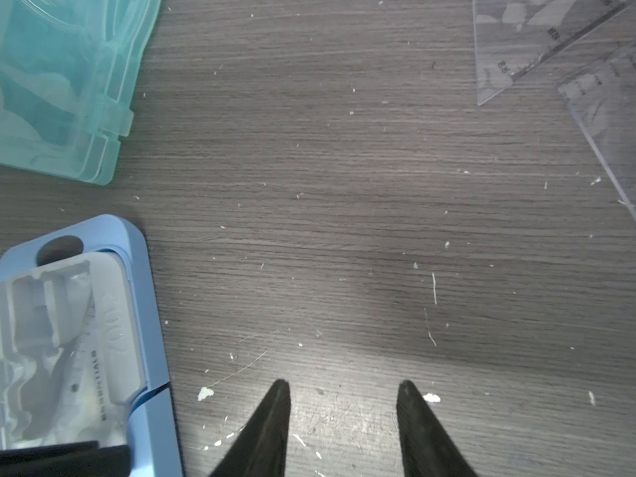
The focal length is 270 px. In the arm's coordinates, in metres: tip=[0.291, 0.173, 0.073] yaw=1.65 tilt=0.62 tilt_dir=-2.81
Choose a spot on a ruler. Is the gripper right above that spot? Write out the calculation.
Ruler: at (522, 32)
Going straight down, the gripper lands at: (372, 348)
Offset right in the image ≈ 0.090 m
Offset up in the image ≈ 0.174 m
Image right, in the arm's axes = (cos(yaw), sin(yaw)) = (cos(1.65), sin(1.65)) = (-0.079, 0.997)
Image up, in the arm's axes = (-sin(yaw), cos(yaw)) = (-0.997, -0.079)
Move = offset right * image right + offset up * image up = 0.090 * (-0.079, 0.997) + 0.174 * (-0.997, -0.079) = (-0.181, 0.076) m
New position = tip + move = (0.291, 0.173) + (-0.181, 0.076) = (0.110, 0.249) m
Length of the move = sqrt((-0.181)^2 + 0.076^2) = 0.196 m
Lined up (within 0.02 m)? 0.196 >= 0.02, so no
